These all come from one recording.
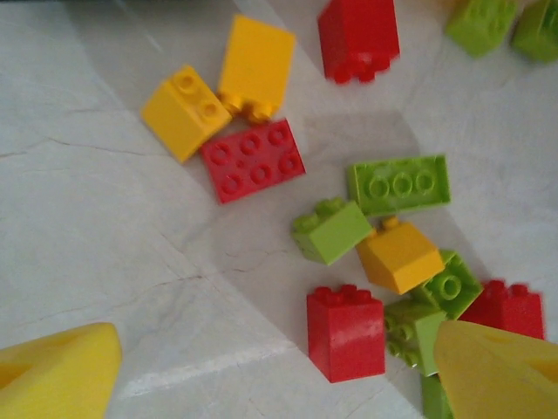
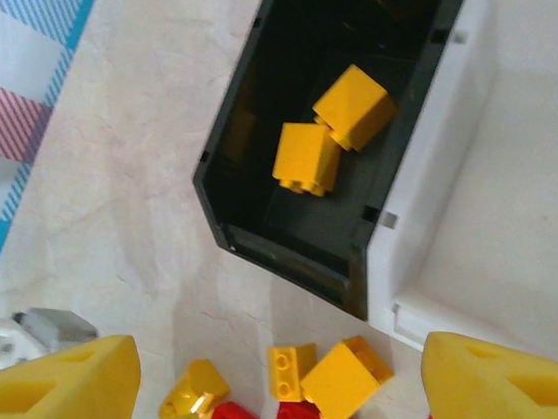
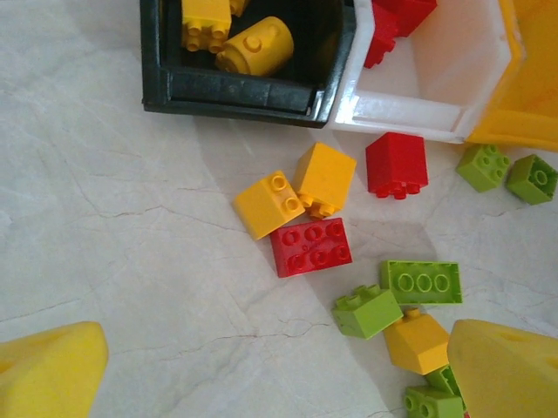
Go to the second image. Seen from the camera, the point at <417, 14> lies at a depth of 8.5 in.
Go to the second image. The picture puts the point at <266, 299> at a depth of 11.6 in.
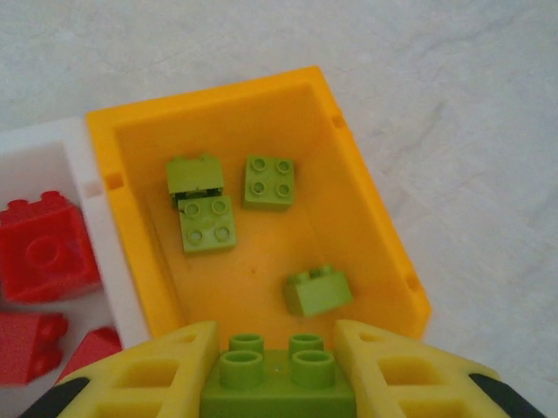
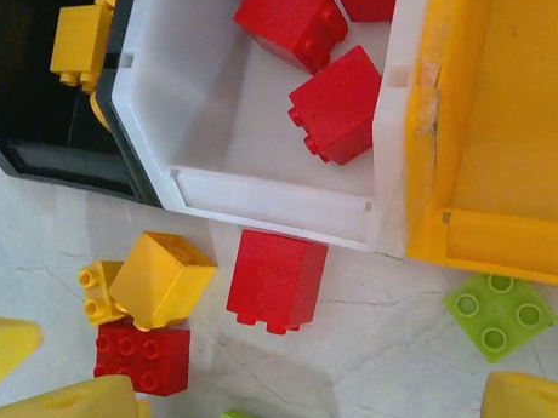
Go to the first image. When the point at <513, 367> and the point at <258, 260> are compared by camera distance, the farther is the point at <258, 260>.
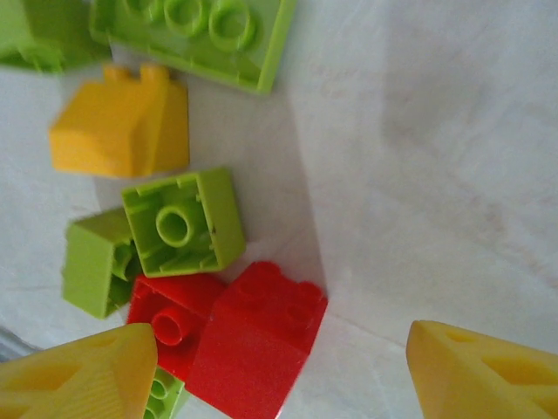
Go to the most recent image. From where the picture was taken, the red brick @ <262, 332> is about 3.8 in away.
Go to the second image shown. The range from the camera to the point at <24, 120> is 21.0 in.
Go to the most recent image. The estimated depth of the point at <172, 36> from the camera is 4.2 in.
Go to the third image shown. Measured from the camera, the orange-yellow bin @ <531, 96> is 13.0 in away.
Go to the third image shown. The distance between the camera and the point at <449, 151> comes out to 12.0 in.
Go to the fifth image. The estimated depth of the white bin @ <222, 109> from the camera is 9.9 in.
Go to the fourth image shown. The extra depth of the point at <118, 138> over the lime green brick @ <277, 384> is 3.3 in.
